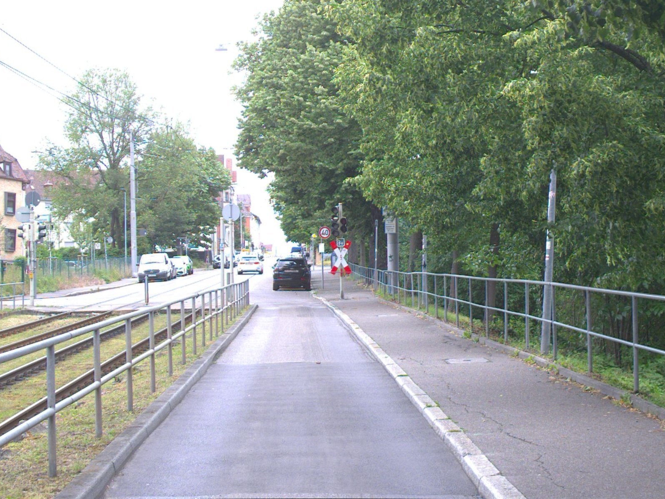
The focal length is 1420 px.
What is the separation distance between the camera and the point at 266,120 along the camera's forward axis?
2298 inches

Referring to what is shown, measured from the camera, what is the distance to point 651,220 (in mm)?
12239

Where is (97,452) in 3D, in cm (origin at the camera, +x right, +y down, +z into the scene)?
(-169, 145, 1019)

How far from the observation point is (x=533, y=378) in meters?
15.8

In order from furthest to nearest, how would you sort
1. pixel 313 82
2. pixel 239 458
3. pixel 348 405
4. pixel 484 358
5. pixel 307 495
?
1. pixel 313 82
2. pixel 484 358
3. pixel 348 405
4. pixel 239 458
5. pixel 307 495

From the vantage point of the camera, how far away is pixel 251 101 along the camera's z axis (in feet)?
215

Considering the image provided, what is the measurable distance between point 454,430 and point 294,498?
2986 millimetres

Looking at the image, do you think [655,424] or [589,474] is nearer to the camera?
[589,474]

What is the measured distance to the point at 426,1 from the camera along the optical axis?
45.1 ft

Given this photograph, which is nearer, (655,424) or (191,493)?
(191,493)

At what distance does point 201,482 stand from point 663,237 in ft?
20.6

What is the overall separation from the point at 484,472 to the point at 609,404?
12.8 ft

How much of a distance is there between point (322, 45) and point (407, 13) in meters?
28.3

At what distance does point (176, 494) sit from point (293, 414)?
4348 mm

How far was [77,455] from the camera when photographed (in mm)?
10165

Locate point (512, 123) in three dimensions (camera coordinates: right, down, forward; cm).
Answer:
(176, -123, 1399)

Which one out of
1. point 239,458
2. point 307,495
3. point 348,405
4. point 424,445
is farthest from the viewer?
point 348,405

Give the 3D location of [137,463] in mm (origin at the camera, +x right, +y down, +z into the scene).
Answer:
(-1389, 1509, 10131)

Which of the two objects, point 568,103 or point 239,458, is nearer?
point 239,458

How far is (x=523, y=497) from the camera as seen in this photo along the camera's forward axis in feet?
27.4

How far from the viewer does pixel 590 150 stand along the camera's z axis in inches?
492

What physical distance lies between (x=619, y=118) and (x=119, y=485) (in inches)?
213

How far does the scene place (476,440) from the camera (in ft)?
36.0
